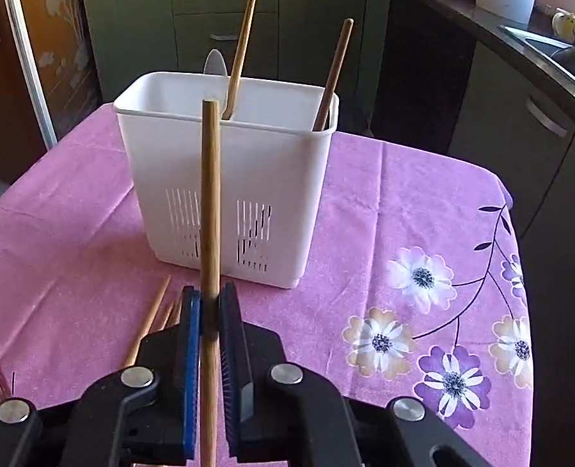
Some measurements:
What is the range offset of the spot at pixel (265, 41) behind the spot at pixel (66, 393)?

Estimated 138.6 centimetres.

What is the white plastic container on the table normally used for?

Holding or storing items

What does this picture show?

A dark gripper holds a wooden stick upright in front of a white plastic container of utensils on a purple floral tablecloth.

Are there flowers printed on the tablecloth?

Yes, the tablecloth has flowers printed on it.

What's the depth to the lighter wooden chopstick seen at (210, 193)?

About 11.7 centimetres.

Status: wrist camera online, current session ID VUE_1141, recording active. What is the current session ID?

VUE_1141

